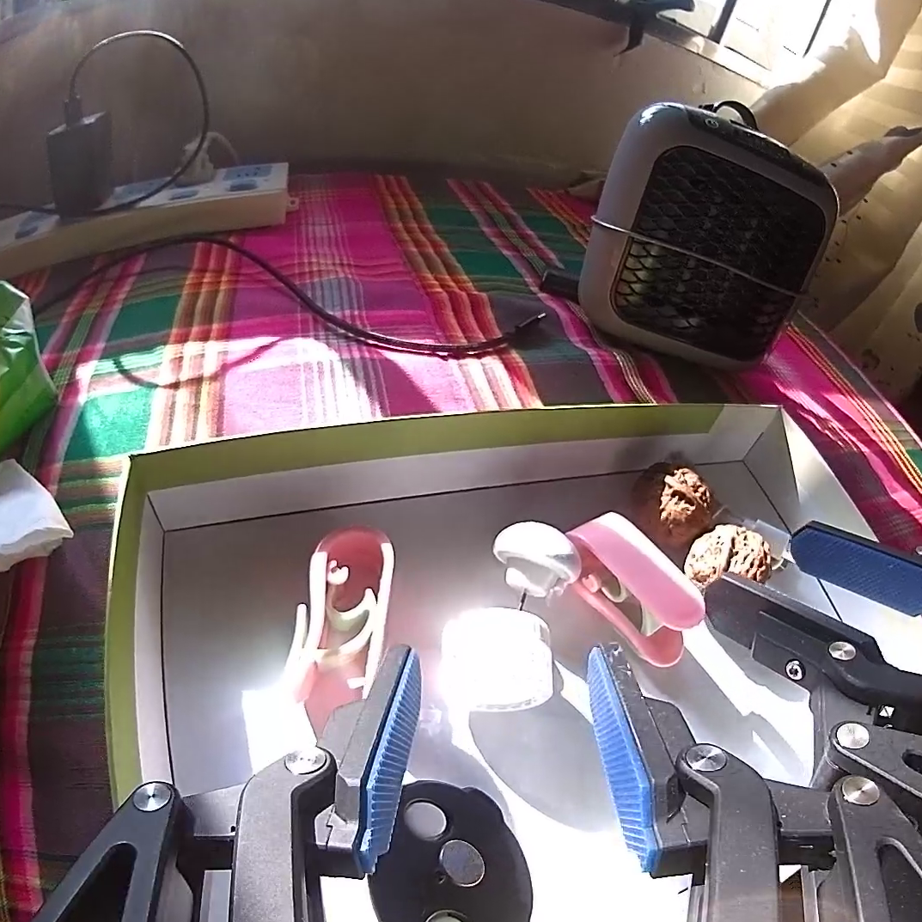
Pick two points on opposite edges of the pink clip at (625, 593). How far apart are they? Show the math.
True span ≈ 2.6 cm
Edge pixels: (603, 615), (664, 555)
Span in pixels = √((664 − 603)² + (615 − 555)²) = 86 px
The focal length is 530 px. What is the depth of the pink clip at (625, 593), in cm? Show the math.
Distance from the camera = focal length × true span ÷ span in pixels = 530 × 2.6 ÷ 86 = 16.0 cm
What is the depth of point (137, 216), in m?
0.231
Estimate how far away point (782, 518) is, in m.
0.207
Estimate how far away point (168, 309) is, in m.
0.208
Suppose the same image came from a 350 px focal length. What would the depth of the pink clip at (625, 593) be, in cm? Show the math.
Distance from the camera = focal length × true span ÷ span in pixels = 350 × 2.6 ÷ 86 = 10.6 cm
